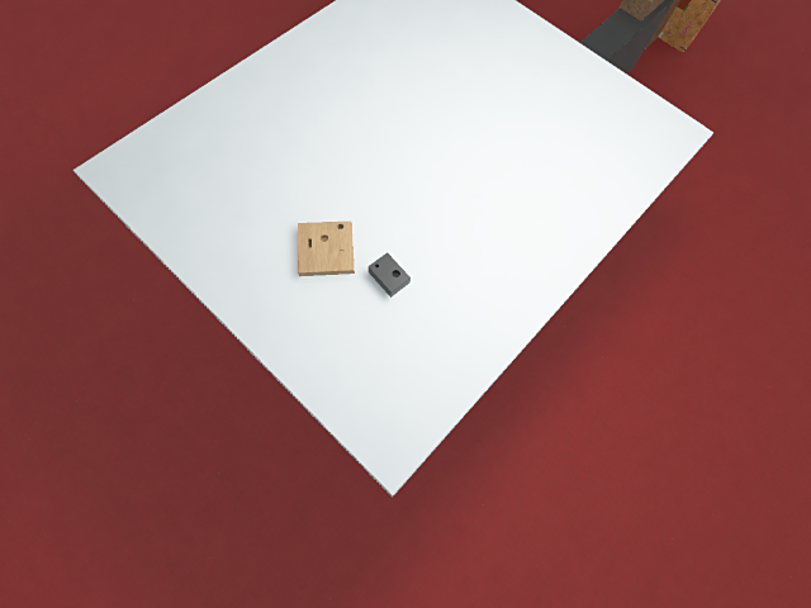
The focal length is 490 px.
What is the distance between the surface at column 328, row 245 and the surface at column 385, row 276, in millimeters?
134

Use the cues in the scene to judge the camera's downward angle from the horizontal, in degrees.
68

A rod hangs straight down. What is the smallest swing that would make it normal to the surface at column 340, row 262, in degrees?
0

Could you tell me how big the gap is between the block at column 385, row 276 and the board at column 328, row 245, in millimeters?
26

